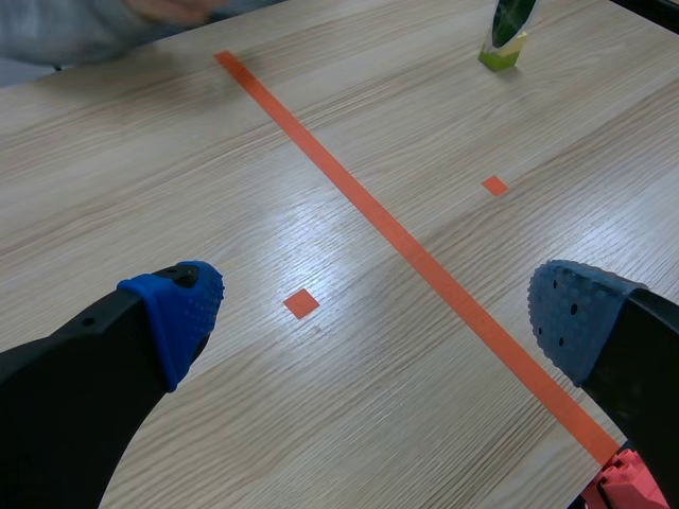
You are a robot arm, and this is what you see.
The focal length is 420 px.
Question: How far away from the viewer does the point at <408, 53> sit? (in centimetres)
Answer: 49.1 centimetres, roughly.

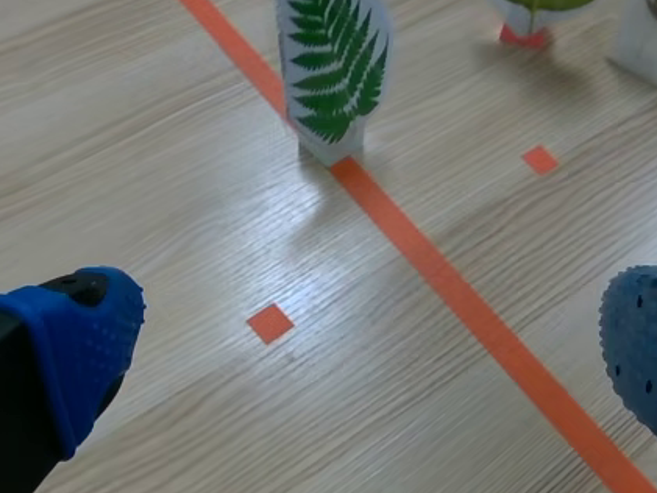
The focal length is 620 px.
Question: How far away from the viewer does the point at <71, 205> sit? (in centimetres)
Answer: 39.0 centimetres, roughly.

